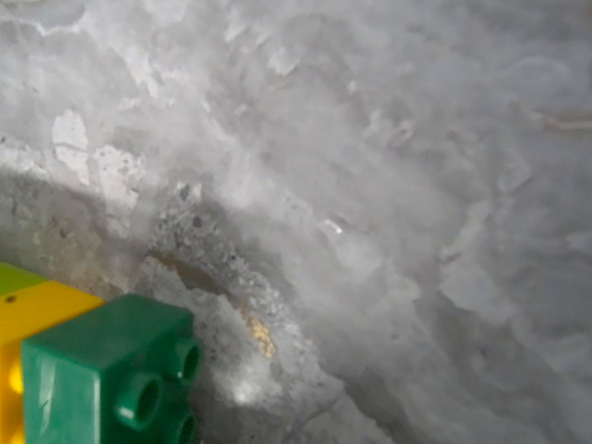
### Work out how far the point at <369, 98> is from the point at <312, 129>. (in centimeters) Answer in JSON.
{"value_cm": 1.1}

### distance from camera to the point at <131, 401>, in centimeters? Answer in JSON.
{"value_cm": 6.4}

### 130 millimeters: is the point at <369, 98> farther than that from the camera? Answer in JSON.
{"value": false}

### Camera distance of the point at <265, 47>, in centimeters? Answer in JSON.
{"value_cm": 8.1}

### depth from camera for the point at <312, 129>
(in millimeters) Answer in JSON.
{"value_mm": 80}

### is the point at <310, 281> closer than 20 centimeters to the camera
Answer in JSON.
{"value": true}

